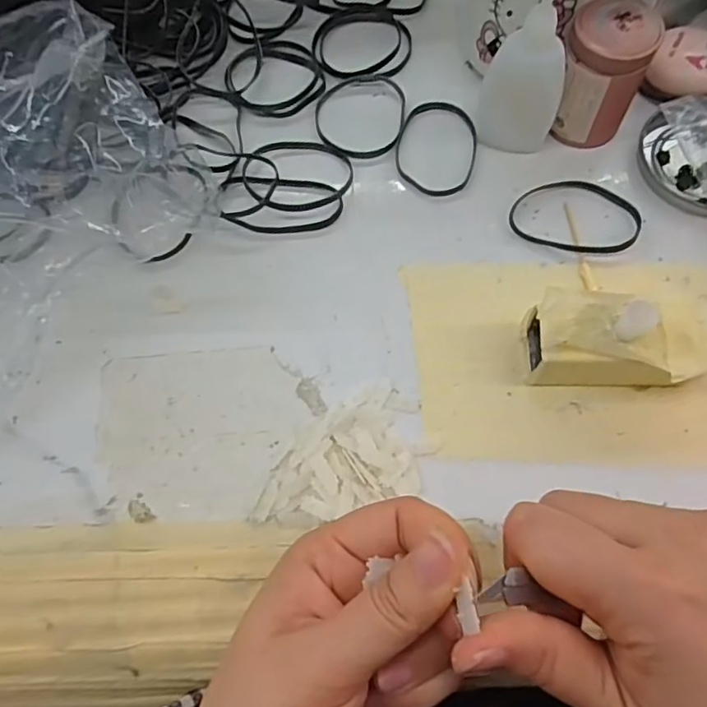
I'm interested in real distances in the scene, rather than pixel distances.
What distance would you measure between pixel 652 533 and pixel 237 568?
0.170 m

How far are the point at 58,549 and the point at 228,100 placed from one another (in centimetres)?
27.8

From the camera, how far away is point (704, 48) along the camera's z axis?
349 millimetres

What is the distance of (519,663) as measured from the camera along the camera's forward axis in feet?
0.533

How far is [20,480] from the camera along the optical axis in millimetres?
289

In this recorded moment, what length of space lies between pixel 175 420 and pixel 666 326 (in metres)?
0.238

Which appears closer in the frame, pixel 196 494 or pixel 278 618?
pixel 278 618

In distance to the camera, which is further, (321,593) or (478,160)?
(478,160)

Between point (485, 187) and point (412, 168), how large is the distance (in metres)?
0.044

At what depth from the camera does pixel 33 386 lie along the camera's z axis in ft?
1.012

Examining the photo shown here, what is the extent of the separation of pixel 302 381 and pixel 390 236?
99mm

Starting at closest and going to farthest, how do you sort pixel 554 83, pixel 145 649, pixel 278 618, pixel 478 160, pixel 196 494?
pixel 278 618, pixel 145 649, pixel 196 494, pixel 554 83, pixel 478 160

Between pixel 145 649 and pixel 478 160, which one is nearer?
pixel 145 649

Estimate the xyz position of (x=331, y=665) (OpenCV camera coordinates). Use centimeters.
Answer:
(-0.6, 9.1, 17.2)

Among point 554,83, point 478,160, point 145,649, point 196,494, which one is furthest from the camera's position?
point 478,160

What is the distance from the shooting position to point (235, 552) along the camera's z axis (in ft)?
0.870

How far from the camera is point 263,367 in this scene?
0.306m

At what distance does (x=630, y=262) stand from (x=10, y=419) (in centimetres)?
33.6

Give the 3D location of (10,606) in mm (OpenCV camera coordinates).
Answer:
(-151, 111, 259)

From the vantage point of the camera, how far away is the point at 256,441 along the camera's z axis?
0.955ft

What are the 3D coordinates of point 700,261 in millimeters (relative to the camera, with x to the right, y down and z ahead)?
(186, -49, 316)

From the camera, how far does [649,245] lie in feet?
1.059

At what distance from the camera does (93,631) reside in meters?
0.253
